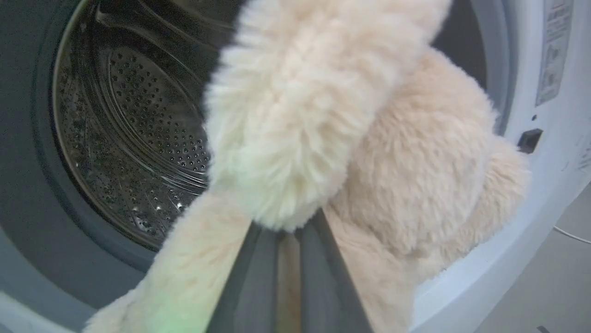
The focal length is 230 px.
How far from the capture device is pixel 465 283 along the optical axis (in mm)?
240

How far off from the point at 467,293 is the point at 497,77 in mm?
243

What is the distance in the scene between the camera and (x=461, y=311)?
276 millimetres

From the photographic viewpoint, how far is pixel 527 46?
0.14 meters

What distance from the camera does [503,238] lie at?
223mm

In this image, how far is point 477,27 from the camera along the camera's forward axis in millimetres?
120

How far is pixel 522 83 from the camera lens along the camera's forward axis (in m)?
0.15

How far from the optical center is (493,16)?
0.377ft

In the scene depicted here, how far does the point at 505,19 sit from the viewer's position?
117 millimetres

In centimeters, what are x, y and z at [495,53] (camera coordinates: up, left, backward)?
(6.3, -11.9, -12.7)

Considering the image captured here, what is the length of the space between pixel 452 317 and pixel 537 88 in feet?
0.93

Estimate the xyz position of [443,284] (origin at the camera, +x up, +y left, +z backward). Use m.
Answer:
(-0.141, -0.172, -0.251)

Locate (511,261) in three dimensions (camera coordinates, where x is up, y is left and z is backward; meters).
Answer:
(-0.113, -0.248, -0.242)

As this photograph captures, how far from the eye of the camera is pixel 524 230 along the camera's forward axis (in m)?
0.21

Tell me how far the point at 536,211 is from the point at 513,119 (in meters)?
0.11

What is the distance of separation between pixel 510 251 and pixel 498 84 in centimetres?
19.6

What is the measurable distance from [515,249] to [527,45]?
8.28 inches
